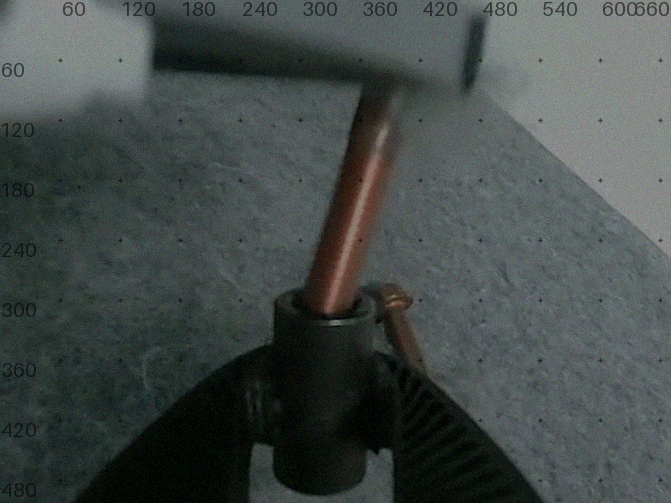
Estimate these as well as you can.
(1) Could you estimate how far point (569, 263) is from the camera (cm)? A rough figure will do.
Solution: Approx. 37 cm.
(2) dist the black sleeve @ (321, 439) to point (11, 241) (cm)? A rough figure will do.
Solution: Approx. 16 cm.
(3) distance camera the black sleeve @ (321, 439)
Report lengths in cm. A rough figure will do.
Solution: Approx. 11 cm.
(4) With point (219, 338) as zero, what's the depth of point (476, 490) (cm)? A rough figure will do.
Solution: Approx. -14 cm.
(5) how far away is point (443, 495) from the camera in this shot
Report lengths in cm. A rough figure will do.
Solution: Approx. 9 cm.
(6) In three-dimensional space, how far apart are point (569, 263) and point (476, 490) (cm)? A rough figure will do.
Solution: Approx. 31 cm.
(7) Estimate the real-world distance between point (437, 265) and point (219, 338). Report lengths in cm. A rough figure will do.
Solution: Approx. 13 cm.
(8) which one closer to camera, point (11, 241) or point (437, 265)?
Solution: Point (11, 241).
